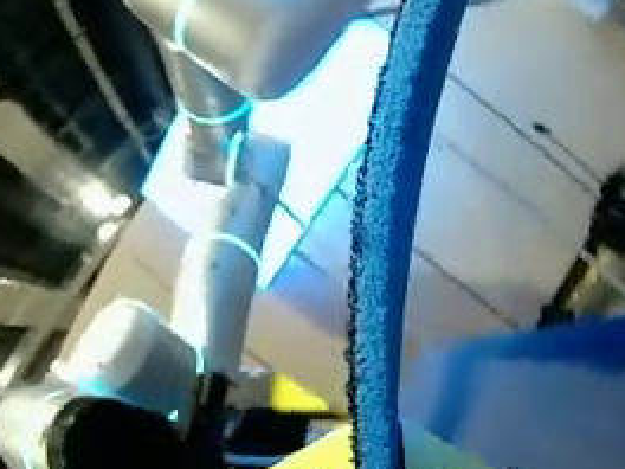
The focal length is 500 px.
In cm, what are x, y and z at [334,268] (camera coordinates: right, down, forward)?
(9.4, 14.4, 210.4)

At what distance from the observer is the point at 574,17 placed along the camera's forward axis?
2.286 m

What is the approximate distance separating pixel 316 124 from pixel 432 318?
1066 millimetres

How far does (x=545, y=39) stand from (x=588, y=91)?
360 mm

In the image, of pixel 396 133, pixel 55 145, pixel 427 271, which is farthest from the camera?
pixel 55 145

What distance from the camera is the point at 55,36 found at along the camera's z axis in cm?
416.6

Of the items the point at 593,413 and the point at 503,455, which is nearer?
the point at 593,413

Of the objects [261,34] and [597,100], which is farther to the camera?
[597,100]

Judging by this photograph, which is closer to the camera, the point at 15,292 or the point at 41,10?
the point at 41,10

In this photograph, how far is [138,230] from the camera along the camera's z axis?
2.277 meters

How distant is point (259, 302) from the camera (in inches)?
84.85

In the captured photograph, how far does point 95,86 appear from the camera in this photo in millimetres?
5021

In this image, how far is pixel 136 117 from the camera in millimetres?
5743

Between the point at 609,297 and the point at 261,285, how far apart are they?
1.465 metres

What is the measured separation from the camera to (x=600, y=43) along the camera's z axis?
227.8 cm

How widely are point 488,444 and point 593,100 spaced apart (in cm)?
236.3

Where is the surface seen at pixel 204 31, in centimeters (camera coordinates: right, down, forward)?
(-8.5, -15.2, 35.3)

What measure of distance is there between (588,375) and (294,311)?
176.8 centimetres

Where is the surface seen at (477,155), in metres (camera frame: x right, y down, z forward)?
(0.786, -0.385, 2.300)

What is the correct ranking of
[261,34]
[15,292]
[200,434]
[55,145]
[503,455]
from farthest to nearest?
1. [15,292]
2. [55,145]
3. [503,455]
4. [261,34]
5. [200,434]

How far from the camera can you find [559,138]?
226.7 centimetres

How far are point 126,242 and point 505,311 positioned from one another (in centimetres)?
182.3

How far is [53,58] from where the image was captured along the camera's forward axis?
4289mm
